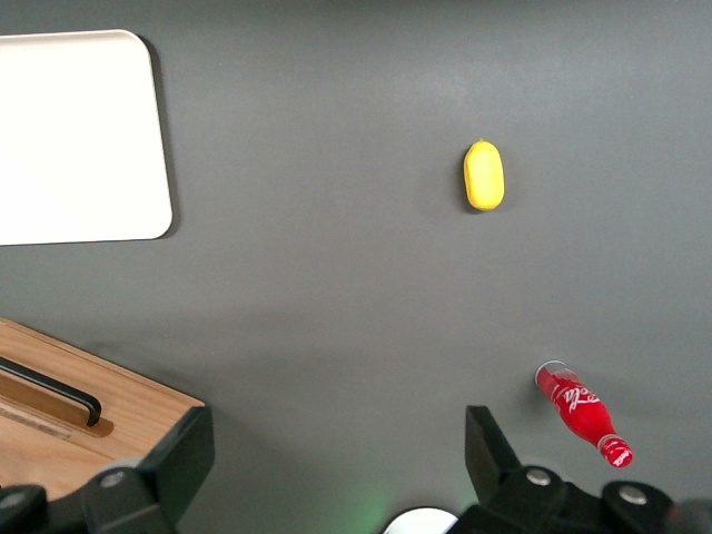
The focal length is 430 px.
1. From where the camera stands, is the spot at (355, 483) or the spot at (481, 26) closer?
The spot at (481, 26)
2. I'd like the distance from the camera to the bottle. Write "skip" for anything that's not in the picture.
Approximately 51.1 cm
